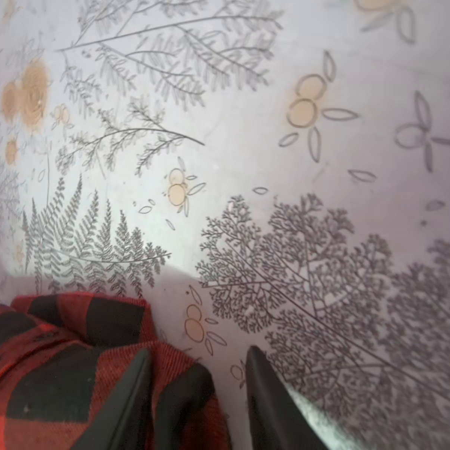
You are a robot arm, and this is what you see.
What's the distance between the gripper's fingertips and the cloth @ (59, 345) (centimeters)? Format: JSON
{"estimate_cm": 8.1}
